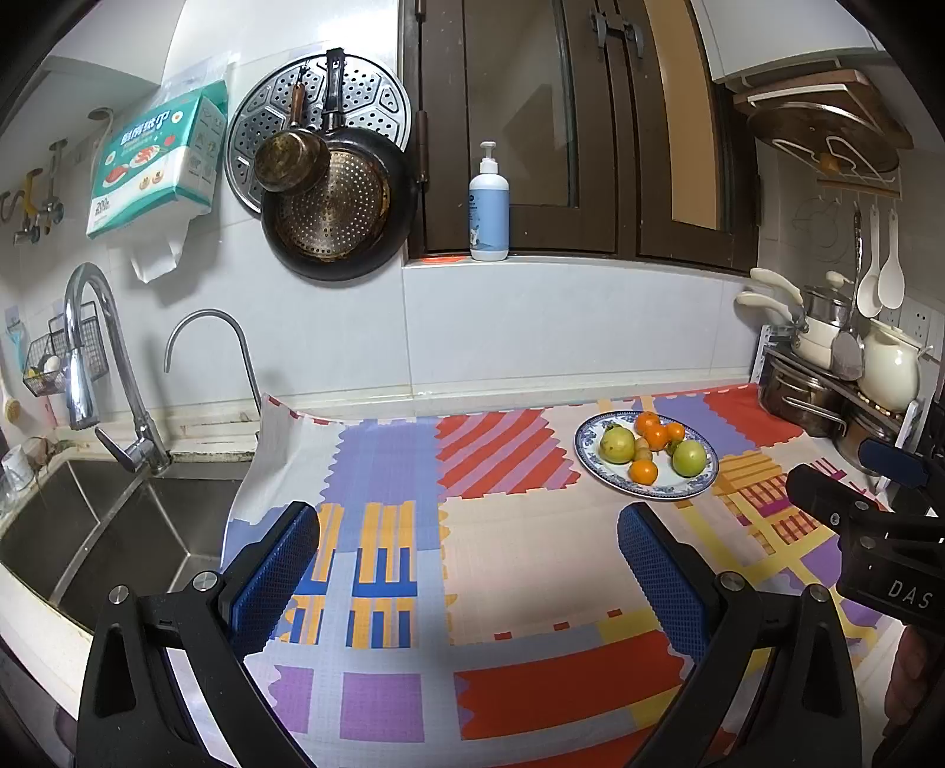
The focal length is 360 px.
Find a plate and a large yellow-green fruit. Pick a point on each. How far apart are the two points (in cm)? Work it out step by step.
Plate: at (671, 486), depth ≈ 39.4 cm
Large yellow-green fruit: at (618, 443), depth ≈ 43.8 cm
Gap in the image plane ≈ 7.9 cm
Depth gap = 43.8 - 39.4 = 4.4 cm
Straight-line distance = √(gap in the image plane² + depth gap²) = √(7.9² + 4.4²) = 9.0 cm
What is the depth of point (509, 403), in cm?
58.1
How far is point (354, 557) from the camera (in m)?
0.329
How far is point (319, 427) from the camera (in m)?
0.539
